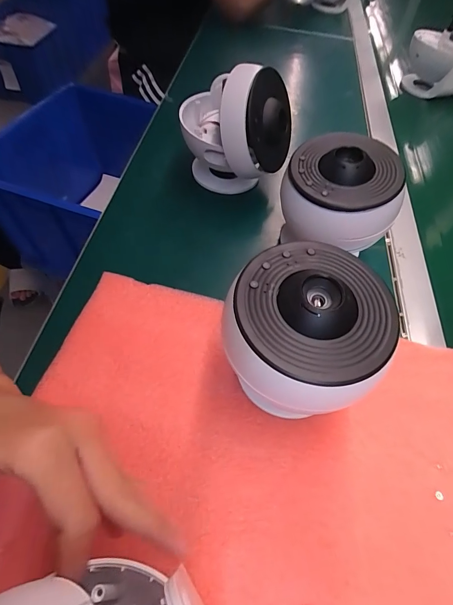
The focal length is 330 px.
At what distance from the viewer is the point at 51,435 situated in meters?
0.156

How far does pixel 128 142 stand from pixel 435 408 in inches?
39.87

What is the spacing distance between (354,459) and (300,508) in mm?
56

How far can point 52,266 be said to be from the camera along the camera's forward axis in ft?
2.833

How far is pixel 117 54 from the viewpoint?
0.880 m

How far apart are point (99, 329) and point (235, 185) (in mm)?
249

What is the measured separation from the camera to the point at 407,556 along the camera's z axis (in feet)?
0.723

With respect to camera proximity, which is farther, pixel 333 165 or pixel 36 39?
pixel 36 39

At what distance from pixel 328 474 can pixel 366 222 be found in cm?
20.9

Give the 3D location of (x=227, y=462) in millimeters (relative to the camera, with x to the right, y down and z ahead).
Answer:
(2, 121, 250)

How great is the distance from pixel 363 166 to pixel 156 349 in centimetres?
24.4

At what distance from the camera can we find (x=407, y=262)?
37.2 centimetres

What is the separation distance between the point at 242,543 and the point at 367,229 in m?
0.264

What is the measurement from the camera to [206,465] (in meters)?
0.249

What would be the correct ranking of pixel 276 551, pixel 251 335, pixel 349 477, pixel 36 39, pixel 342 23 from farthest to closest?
pixel 36 39 → pixel 342 23 → pixel 349 477 → pixel 276 551 → pixel 251 335

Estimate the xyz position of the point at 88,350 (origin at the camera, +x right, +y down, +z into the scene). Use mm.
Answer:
(-121, 42, 296)

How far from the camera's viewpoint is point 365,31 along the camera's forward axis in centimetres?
76.0

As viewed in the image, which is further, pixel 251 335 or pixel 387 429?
pixel 387 429

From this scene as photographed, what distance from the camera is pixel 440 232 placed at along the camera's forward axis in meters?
1.123

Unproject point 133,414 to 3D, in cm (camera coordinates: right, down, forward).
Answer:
(-7.3, 8.9, 26.7)

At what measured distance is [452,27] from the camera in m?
0.520

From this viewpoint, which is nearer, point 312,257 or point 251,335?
point 251,335

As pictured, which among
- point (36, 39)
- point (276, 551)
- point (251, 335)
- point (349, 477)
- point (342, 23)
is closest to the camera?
point (251, 335)
